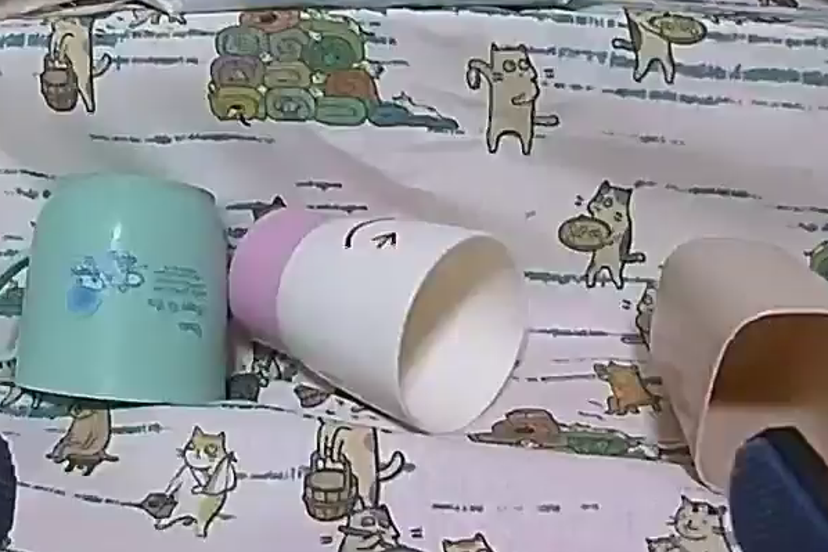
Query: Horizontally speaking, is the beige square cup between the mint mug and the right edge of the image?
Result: yes
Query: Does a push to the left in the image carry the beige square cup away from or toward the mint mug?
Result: toward
